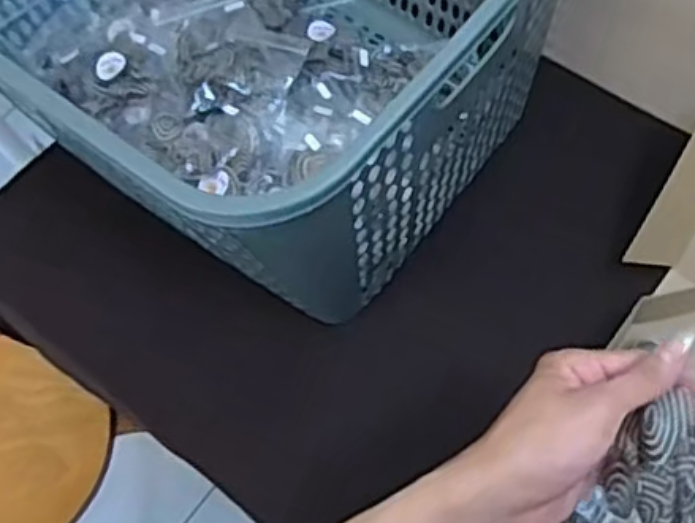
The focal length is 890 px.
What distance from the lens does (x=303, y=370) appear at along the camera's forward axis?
944mm

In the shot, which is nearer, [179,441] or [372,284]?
[372,284]

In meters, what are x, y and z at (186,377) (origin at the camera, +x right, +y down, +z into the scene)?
(-0.166, 0.122, 0.974)

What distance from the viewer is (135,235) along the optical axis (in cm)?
95.3

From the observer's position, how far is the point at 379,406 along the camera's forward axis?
0.923 meters

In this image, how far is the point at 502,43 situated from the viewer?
25.39 inches

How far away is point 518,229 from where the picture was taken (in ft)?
2.923

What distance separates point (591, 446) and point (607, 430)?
0.011 meters

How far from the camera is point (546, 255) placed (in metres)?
0.880

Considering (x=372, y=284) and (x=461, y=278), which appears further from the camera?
(x=461, y=278)

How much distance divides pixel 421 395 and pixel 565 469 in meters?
0.476

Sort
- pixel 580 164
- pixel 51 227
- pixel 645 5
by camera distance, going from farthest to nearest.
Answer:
1. pixel 51 227
2. pixel 580 164
3. pixel 645 5

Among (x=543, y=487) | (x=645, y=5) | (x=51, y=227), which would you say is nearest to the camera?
(x=543, y=487)

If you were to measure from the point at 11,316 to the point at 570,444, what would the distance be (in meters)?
0.737

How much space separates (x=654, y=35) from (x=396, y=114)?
375 millimetres

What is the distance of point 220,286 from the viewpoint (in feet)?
3.117

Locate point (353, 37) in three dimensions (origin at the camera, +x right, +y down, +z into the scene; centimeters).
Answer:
(0.9, -24.8, 97.6)

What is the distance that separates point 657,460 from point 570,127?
1.594ft

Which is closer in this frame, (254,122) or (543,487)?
(543,487)

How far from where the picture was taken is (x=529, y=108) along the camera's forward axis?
884 millimetres

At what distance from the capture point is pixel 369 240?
0.703 metres

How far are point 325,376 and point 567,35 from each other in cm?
42.4

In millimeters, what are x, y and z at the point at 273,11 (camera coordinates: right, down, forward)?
(-79, -274, 979)
